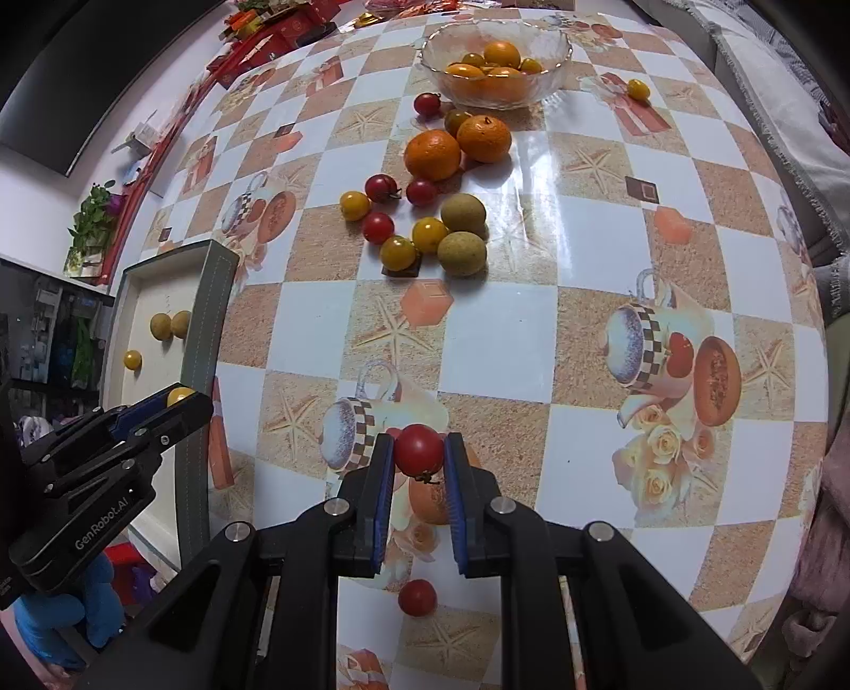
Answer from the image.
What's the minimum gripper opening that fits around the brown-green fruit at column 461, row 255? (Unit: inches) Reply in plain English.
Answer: The width of the brown-green fruit at column 461, row 255 is 1.1in.
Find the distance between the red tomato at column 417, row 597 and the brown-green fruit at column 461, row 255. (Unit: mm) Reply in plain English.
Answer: The red tomato at column 417, row 597 and the brown-green fruit at column 461, row 255 are 192mm apart.
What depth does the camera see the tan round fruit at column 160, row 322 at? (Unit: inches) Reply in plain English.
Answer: The camera is separated from the tan round fruit at column 160, row 322 by 9.4in.
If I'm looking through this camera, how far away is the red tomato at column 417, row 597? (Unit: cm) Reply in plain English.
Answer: The distance from the camera to the red tomato at column 417, row 597 is 14.9cm.
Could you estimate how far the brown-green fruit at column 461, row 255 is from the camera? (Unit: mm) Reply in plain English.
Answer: Along the camera's viewing axis, the brown-green fruit at column 461, row 255 is 168mm out.
